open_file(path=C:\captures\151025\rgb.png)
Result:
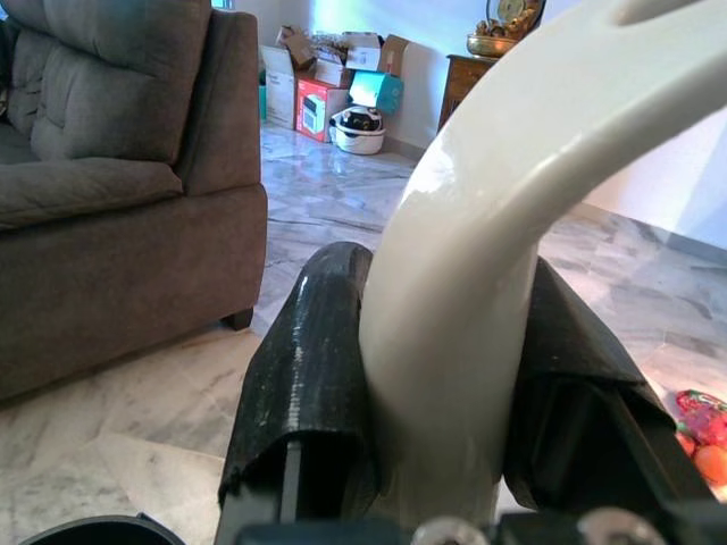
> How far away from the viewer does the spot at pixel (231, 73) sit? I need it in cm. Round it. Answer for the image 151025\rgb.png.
93
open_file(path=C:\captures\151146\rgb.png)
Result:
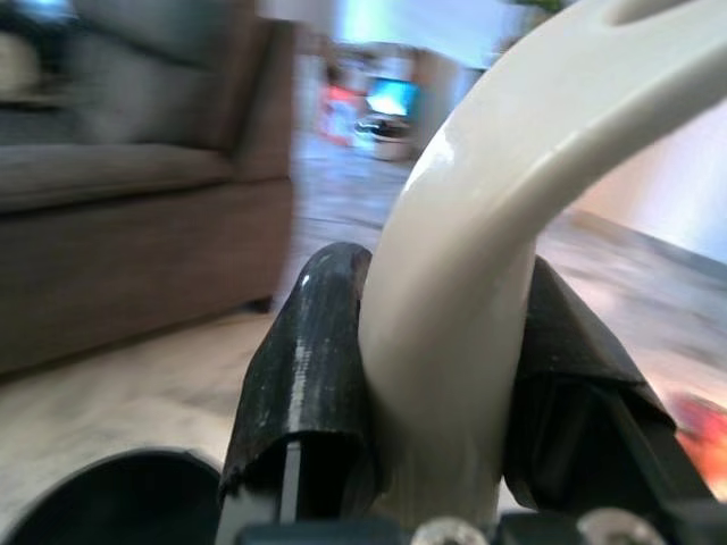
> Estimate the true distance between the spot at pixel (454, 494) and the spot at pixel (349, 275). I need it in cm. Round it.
4
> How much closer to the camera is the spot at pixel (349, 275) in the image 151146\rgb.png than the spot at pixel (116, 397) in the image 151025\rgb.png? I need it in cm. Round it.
96
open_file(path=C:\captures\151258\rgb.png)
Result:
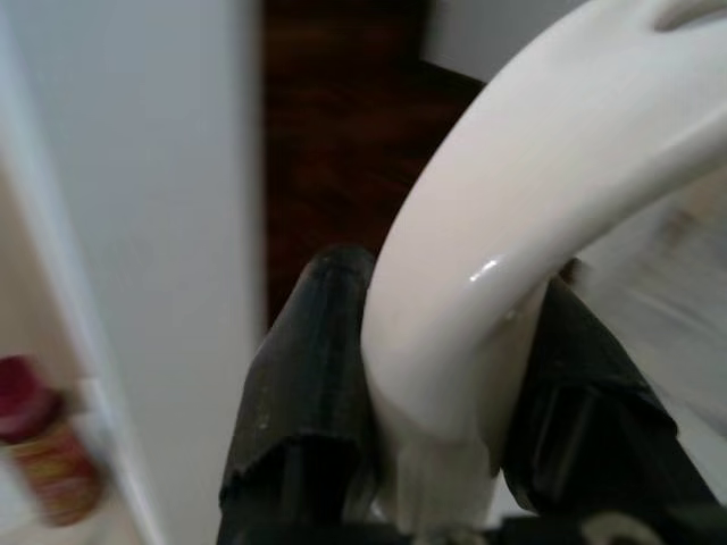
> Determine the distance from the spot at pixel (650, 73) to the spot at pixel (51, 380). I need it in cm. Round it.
108
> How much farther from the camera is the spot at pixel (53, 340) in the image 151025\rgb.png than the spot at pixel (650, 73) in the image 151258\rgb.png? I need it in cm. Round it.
84
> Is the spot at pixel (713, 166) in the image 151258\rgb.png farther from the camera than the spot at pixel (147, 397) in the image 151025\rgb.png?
no
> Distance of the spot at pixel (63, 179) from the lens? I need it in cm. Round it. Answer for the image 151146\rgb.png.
87
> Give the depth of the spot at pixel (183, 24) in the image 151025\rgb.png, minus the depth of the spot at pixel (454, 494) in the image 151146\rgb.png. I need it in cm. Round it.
79
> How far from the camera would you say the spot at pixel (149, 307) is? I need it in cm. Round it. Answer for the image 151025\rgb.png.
99
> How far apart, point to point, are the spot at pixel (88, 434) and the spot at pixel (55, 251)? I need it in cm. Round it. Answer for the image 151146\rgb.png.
38
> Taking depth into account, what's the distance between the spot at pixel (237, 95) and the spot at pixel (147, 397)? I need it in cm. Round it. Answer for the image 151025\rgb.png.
70
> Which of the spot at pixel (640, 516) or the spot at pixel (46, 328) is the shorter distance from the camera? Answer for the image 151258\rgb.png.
spot at pixel (640, 516)
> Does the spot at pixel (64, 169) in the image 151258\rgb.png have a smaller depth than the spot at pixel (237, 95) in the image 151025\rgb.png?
yes
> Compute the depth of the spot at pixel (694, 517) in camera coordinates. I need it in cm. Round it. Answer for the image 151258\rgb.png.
7
